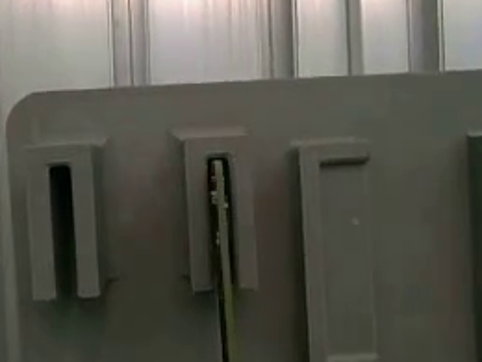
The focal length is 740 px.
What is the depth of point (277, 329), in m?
0.190
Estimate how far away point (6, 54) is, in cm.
19.5
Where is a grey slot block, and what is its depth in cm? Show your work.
Location: (332, 166)
Endpoints: (305, 260), (373, 257)
Apparent size = √((373 - 305)² + (260 - 257)²) = 68 px
Real size ≈ 1.8 cm
Distance = focal length · real size / apparent size = 740 · 1.8 / 68 = 19.6 cm
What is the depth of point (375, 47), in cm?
19.8
